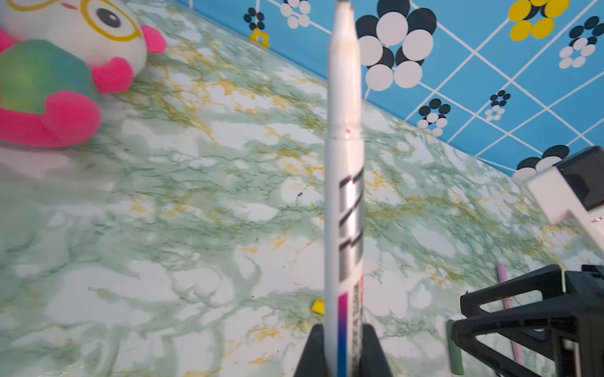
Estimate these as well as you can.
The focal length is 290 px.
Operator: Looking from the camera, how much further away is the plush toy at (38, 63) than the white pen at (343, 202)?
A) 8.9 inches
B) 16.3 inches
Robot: A)
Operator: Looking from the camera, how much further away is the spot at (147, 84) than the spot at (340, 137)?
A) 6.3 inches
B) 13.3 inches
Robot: B)
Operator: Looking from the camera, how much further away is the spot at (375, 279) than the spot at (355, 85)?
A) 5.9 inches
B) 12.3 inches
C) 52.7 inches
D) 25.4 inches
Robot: B)
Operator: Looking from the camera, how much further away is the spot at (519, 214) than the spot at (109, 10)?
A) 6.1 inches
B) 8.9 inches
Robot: B)
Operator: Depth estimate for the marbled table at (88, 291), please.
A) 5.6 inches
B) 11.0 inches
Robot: B)
